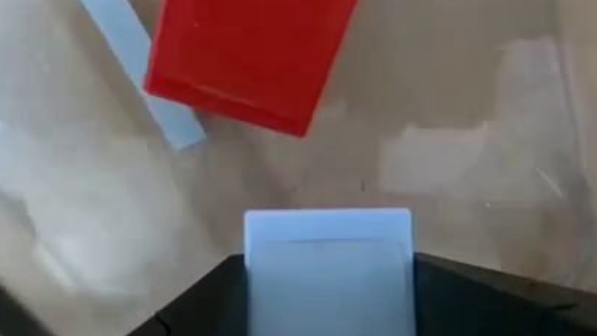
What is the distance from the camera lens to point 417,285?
9.4cm

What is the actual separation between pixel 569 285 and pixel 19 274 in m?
0.17

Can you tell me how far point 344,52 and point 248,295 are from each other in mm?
59

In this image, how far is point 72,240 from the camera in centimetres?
13.4

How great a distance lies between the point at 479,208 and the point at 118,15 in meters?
0.10

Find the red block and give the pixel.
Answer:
(257, 22)

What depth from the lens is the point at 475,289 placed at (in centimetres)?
7.5

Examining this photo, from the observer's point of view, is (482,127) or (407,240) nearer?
(407,240)

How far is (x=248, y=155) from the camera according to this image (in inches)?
4.88

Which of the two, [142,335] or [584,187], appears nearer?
[142,335]

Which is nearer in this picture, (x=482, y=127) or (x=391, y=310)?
(x=391, y=310)

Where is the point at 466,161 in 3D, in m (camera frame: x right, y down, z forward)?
(0.044, -0.002, 0.127)

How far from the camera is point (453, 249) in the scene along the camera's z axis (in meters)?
0.14

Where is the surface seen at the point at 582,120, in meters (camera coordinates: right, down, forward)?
(0.072, -0.012, 0.123)

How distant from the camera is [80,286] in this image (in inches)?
5.53

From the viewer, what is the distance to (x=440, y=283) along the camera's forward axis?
3.36 inches

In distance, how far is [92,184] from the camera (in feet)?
0.41

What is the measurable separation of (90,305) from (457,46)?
12.7cm

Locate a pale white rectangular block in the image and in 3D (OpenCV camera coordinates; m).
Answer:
(330,319), at (0.006, 0.030, 0.094)
